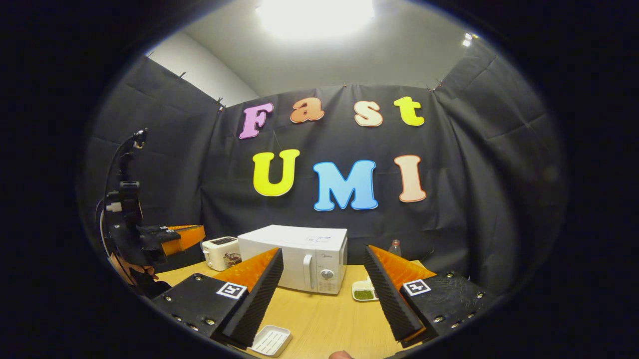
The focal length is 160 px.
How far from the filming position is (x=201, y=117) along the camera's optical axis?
1.008 m

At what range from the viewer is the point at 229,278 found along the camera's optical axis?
0.080 m

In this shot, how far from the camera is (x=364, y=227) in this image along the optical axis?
0.807 m

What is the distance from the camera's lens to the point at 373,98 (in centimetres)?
92.7

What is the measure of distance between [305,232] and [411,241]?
58.4 centimetres

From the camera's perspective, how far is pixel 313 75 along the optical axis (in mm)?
1952

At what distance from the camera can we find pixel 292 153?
942 millimetres

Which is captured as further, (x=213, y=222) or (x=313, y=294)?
(x=213, y=222)

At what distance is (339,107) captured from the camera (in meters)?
0.954

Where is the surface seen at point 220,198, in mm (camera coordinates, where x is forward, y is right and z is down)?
(969, -721, 121)

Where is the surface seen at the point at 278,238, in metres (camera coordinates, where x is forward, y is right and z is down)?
(0.580, -0.171, 0.248)

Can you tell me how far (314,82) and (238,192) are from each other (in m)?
2.281

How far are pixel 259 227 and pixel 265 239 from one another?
1.271ft

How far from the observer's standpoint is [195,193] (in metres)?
0.945

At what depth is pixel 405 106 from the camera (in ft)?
2.871

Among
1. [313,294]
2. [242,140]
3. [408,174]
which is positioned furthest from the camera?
[242,140]

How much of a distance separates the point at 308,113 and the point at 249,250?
965 millimetres

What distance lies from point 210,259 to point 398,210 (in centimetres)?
102.4

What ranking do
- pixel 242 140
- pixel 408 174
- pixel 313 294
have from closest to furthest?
pixel 313 294
pixel 408 174
pixel 242 140

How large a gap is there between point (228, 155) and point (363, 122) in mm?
984

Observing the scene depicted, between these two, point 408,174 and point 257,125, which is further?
point 257,125

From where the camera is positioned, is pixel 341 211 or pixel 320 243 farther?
pixel 341 211

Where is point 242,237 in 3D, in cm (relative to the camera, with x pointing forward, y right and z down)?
(54.9, -31.5, 24.7)
